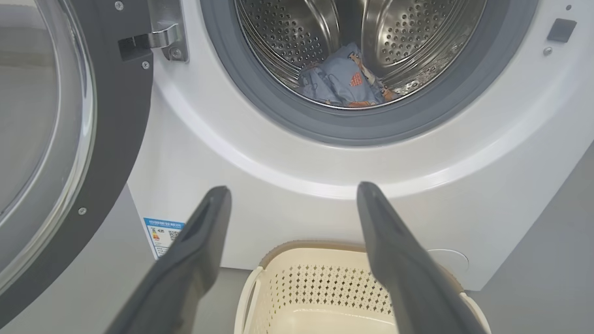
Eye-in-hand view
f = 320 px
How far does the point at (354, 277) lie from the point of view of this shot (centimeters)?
~48.7 cm.
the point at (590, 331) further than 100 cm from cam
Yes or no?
No.
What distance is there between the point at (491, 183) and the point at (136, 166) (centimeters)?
~44.8 cm.
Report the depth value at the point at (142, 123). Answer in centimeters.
~30.7 cm.
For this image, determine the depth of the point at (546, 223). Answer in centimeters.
~68.9 cm.
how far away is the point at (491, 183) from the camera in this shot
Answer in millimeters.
~389 mm.
